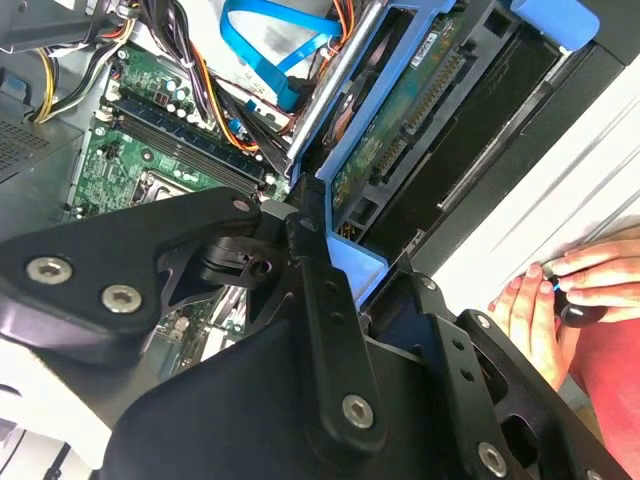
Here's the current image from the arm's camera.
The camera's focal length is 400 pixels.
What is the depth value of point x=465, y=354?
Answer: I'd estimate 3.7 in.
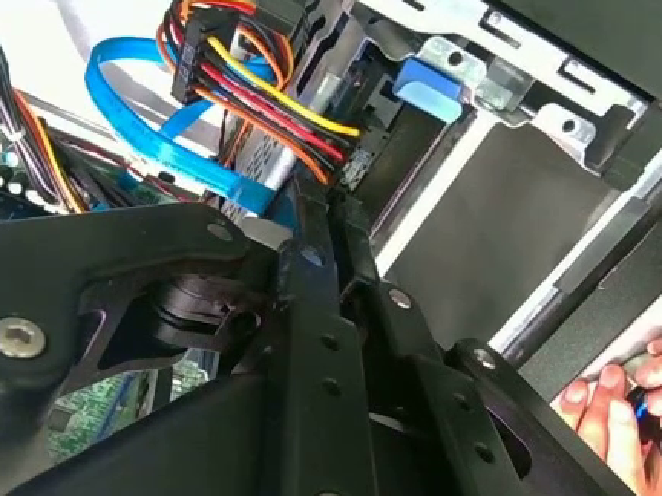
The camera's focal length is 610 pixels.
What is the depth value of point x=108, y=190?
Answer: I'd estimate 10.0 in.
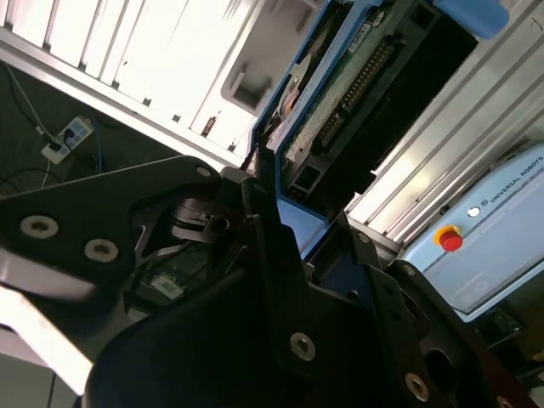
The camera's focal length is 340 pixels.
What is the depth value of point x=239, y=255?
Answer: I'd estimate 3.8 in.
